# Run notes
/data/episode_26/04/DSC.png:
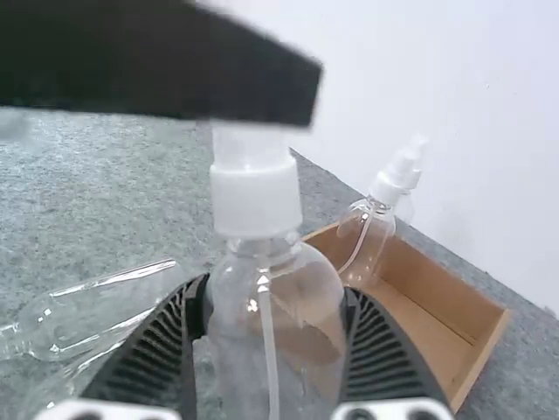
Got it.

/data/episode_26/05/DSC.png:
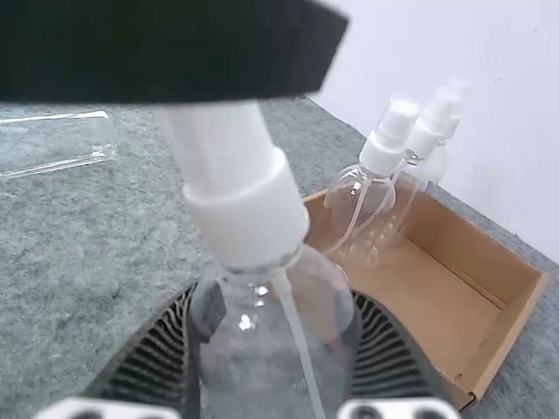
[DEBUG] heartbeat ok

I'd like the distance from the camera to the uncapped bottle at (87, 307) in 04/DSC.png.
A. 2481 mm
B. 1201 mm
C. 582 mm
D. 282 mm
D.

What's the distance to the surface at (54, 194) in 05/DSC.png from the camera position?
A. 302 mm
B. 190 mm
A.

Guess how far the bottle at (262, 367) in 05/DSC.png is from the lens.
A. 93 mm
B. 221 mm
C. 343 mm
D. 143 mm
A.

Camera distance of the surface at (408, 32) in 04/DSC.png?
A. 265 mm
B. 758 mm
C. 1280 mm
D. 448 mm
D.

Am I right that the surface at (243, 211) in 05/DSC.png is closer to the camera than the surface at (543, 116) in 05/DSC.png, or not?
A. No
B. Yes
B.

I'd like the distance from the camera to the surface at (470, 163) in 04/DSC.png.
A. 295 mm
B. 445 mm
B.

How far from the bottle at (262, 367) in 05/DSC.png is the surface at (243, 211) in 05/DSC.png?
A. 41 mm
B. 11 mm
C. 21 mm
A.

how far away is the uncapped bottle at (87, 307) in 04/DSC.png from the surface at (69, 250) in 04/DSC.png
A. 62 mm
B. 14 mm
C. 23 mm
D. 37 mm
A.

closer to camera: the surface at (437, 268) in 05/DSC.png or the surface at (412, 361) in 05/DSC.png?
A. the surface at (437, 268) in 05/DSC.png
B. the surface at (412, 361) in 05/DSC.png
B.

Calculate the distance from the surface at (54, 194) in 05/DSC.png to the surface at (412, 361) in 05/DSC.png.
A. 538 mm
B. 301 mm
B.

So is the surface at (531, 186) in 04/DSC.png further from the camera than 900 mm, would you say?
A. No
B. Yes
A.

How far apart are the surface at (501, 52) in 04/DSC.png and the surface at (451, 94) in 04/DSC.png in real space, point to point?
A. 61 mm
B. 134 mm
A.

